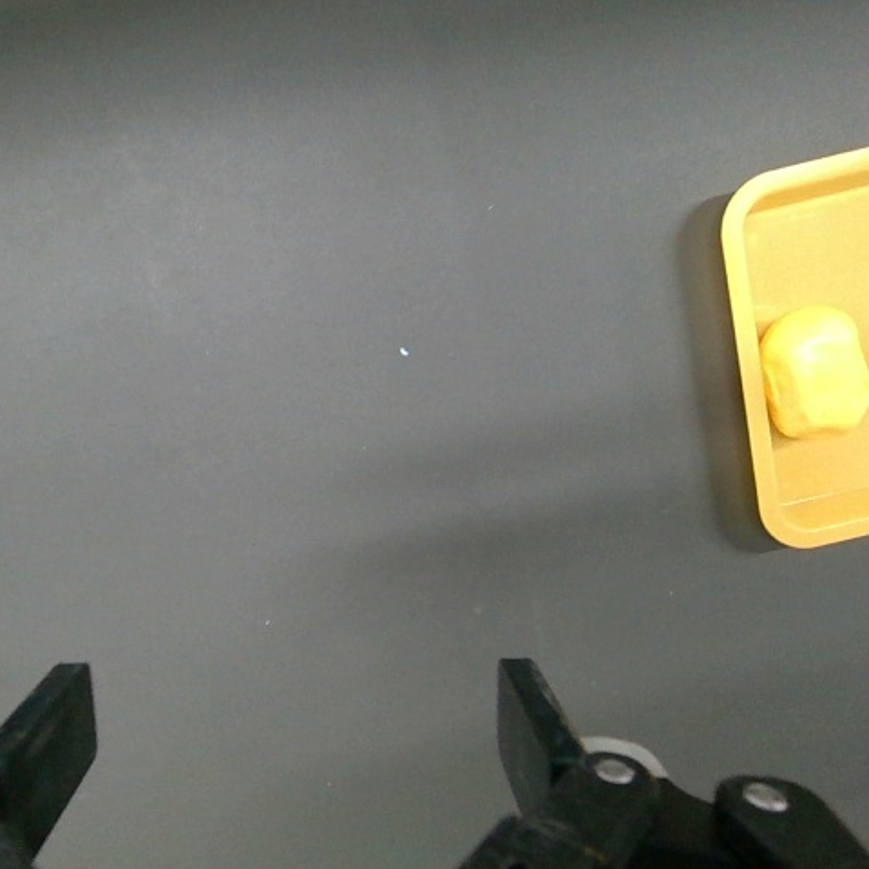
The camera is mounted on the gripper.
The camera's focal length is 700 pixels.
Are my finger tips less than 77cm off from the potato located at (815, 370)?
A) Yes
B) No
A
